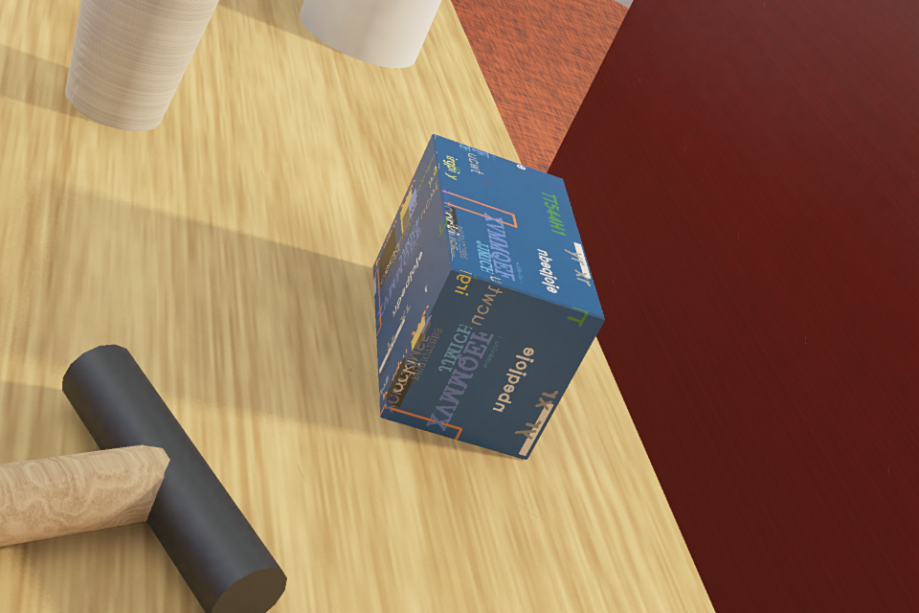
Input: What's the depth of the box located at (481, 300) in this frame?
(1) 301 mm (2) 93 mm (3) 167 mm (4) 544 mm
Output: (4) 544 mm
Input: Which is nearer to the camera, would you say: pixel (252, 473) or pixel (162, 50)?
(1) pixel (162, 50) (2) pixel (252, 473)
Output: (2) pixel (252, 473)
Input: Next: pixel (382, 296) or pixel (445, 315), which is closer to the camera?
(1) pixel (382, 296) (2) pixel (445, 315)
Output: (2) pixel (445, 315)
